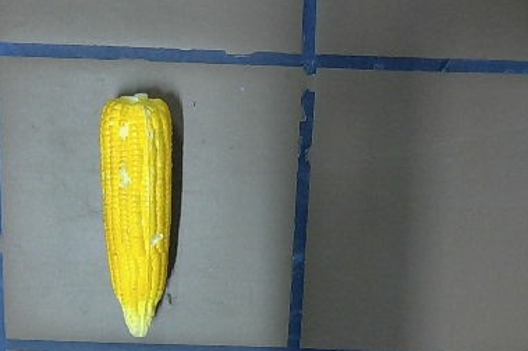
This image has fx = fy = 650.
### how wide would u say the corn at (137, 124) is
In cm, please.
4.7 centimetres.

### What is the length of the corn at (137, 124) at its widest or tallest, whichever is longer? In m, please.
0.184 metres.

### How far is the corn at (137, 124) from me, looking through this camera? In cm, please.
44.4 centimetres.

